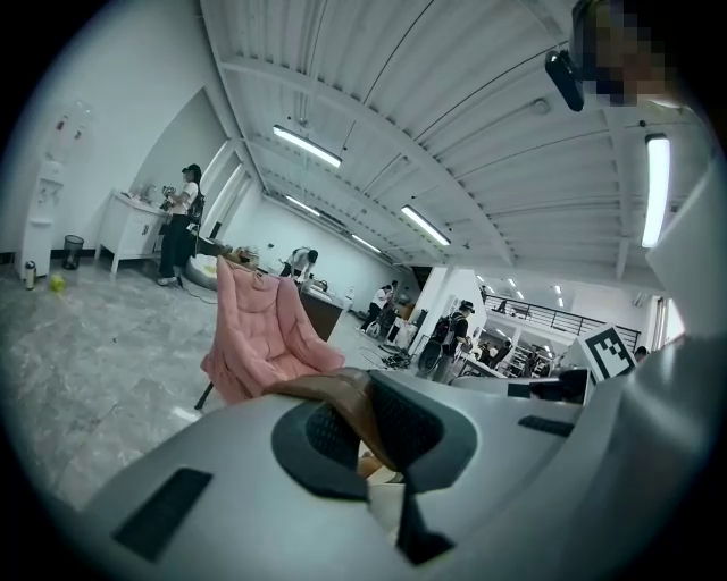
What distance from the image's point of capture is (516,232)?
204.7cm

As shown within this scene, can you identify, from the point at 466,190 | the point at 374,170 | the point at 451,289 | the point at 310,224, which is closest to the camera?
the point at 466,190

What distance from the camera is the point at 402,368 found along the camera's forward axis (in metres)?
2.981

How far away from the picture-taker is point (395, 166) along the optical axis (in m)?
2.201

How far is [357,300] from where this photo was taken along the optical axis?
5.348 m

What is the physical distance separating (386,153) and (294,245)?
358.4 centimetres

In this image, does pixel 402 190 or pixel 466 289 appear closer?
pixel 402 190

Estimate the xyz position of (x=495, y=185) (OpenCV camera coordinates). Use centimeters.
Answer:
(163.6, -125.5, 159.3)

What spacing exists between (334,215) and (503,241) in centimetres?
411.3

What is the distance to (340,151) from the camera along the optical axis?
7.710 feet

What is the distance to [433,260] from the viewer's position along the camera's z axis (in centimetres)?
456.8

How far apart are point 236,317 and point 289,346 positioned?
0.458 m

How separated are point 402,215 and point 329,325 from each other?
9.454 ft

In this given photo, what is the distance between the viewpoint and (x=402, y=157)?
1.970 meters

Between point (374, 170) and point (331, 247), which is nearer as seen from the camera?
point (374, 170)

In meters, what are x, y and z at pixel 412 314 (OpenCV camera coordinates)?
(1.412, 0.752, 4.607)

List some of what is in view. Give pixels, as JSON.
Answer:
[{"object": "brown strap", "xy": [335, 390]}]

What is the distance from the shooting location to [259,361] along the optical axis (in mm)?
557
